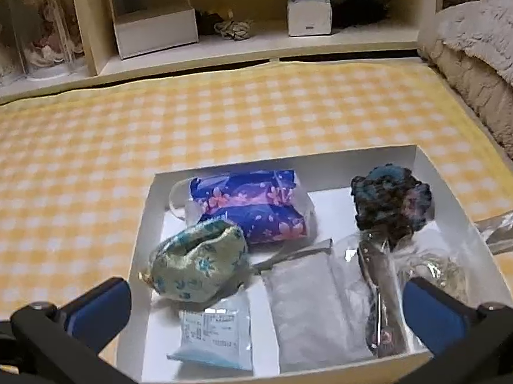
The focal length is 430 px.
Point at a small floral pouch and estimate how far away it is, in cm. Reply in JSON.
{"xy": [191, 265], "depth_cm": 36.6}
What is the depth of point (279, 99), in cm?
70.1
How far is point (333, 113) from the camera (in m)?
0.658
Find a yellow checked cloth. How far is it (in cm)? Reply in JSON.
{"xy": [30, 192], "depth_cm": 54.6}
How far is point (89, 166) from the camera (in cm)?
59.0
